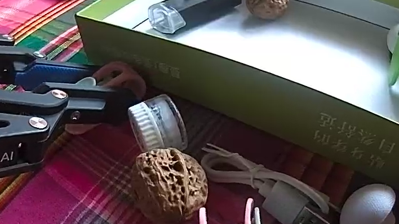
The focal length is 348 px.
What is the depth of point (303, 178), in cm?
14.9
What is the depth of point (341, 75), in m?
0.19
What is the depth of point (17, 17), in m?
0.27
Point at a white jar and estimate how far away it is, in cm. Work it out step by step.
Pixel: (158, 120)
Opposite edges: (135, 135), (182, 119)
Span in pixels = √((182 - 135)² + (135 - 119)²) = 50 px
Actual span ≈ 2.1 cm
Distance = focal length × actual span / span in pixels = 348 × 2.1 / 50 = 14.6 cm
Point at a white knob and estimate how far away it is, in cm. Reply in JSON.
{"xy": [369, 212], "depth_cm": 11.4}
